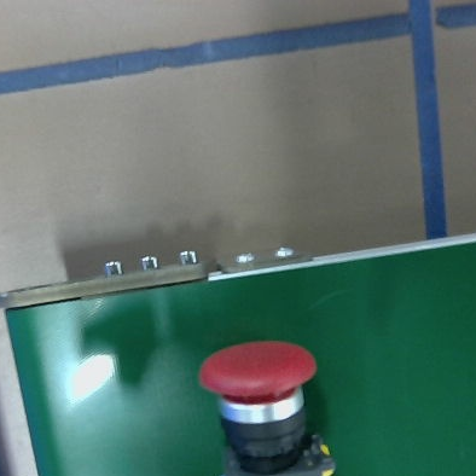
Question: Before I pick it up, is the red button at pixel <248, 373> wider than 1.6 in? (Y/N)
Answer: N

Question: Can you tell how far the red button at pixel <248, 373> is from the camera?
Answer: Looks like 20.1 cm.

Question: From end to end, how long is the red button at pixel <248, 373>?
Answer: Best guess, 4.2 cm.

